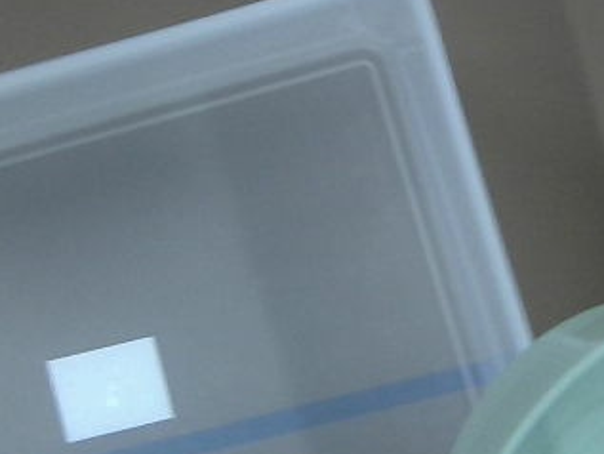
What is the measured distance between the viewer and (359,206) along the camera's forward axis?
37.3 centimetres

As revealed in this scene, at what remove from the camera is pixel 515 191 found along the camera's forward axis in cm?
37.1

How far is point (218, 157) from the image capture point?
37.4 centimetres

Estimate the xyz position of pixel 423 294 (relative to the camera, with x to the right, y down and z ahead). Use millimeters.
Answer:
(52, 29, 375)

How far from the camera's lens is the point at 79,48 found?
37.4cm

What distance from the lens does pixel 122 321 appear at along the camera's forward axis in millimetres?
379

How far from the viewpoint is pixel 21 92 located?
0.29 m

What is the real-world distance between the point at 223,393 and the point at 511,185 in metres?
0.15

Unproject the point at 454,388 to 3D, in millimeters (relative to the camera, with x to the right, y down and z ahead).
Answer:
(65, 68, 377)

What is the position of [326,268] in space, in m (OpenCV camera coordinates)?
(0.011, 0.017, 0.375)

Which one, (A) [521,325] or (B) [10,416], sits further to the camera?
(B) [10,416]

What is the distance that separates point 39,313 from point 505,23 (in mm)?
229

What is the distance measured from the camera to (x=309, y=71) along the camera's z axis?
1.215 feet

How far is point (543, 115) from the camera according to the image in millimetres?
368

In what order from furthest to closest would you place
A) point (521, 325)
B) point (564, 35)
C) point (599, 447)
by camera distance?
point (564, 35)
point (521, 325)
point (599, 447)

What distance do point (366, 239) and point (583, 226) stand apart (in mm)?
93

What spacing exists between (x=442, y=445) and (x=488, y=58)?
16.5 centimetres

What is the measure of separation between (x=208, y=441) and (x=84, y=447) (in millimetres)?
51

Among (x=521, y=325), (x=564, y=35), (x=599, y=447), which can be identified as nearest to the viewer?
(x=599, y=447)

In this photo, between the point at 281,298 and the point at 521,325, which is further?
the point at 281,298

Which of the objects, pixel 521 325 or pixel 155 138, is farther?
pixel 155 138

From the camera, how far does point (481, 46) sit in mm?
367

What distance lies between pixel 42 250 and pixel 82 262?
0.02 m
